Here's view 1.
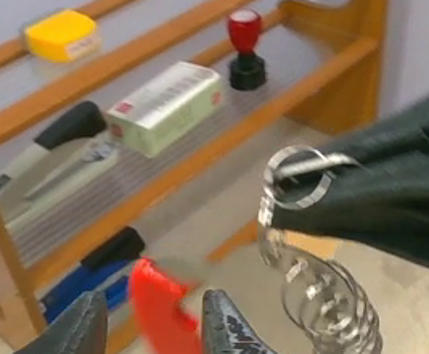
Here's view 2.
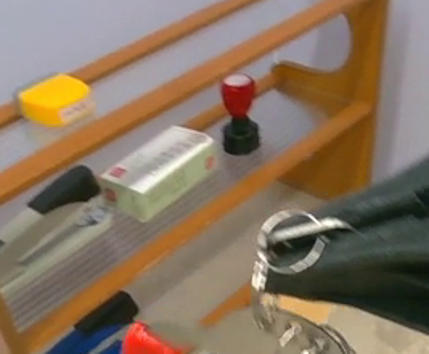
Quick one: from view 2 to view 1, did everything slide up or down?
up
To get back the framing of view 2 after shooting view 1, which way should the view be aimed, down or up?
up
